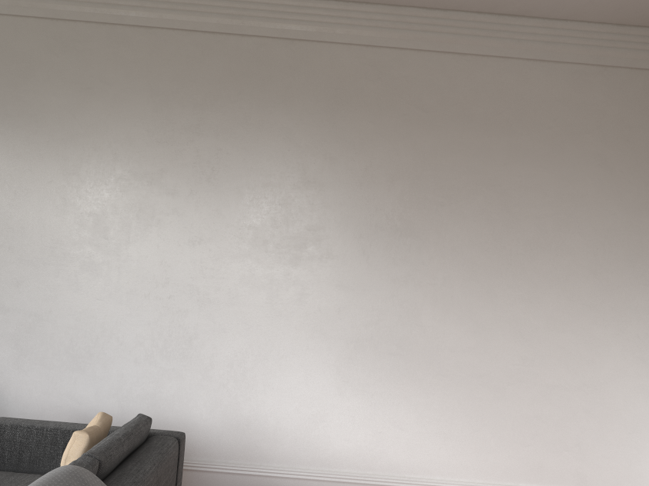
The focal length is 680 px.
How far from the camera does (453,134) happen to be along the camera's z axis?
5557mm

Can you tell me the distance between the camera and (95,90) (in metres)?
5.49

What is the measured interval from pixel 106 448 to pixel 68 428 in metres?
1.09

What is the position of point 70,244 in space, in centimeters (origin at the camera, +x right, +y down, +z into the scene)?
(-202, 1, 539)

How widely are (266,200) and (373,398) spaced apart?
5.88 feet

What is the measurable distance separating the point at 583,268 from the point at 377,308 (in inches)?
66.4

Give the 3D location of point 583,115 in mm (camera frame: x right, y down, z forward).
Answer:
(2095, -1027, 5603)

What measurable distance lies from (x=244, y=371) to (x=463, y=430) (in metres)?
1.79

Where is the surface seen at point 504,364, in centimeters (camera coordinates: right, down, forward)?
(143, 96, 542)

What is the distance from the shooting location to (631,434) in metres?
5.41

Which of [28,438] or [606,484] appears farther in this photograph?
[606,484]

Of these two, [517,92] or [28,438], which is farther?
[517,92]

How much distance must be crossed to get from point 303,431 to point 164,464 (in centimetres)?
176

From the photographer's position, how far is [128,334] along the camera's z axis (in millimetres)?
5348

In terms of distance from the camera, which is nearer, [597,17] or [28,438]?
[28,438]

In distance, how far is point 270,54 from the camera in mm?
5557

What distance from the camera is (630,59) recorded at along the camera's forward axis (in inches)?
222

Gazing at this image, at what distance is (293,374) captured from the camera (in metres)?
5.37

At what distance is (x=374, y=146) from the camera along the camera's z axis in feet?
18.1

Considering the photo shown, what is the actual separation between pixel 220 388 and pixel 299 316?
0.84 m

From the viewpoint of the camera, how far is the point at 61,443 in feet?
13.8
